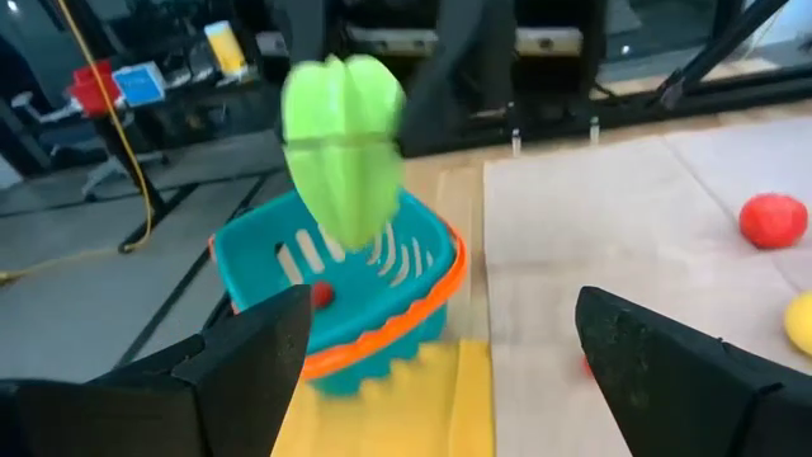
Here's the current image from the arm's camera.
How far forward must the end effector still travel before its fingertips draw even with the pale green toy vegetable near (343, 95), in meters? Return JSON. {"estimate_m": 0.054}
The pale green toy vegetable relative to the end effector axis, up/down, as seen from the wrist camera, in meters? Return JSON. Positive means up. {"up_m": 0.051}
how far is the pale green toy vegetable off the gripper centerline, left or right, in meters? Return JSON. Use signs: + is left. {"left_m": 0.034}
